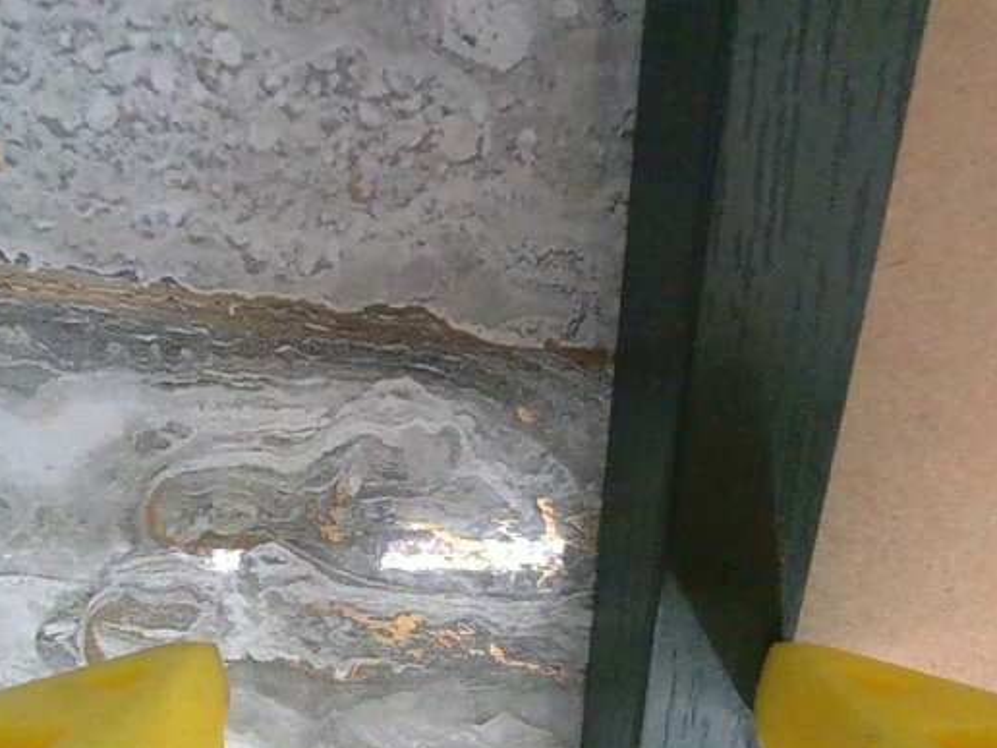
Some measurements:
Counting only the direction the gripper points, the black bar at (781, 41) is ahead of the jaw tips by 0.4 inches.
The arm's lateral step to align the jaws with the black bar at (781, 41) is 1.0 inches to the right.
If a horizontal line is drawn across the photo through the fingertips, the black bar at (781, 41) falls above it.
